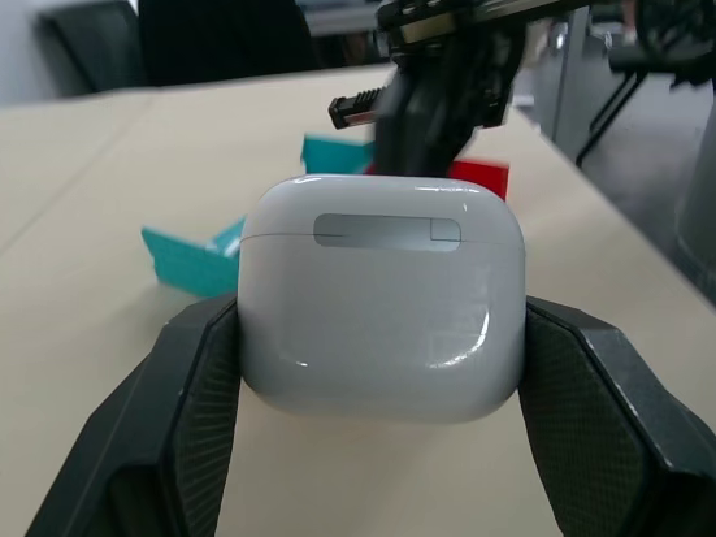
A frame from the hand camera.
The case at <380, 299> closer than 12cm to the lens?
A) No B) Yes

B

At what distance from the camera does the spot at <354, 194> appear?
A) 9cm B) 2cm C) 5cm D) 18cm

A

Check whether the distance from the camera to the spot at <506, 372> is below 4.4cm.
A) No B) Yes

A

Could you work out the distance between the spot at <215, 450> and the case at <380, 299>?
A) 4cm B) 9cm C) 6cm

A

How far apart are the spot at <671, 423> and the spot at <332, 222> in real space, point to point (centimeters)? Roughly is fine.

6cm

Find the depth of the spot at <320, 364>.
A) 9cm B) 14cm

A

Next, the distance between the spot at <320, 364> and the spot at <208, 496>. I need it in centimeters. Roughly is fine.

3cm

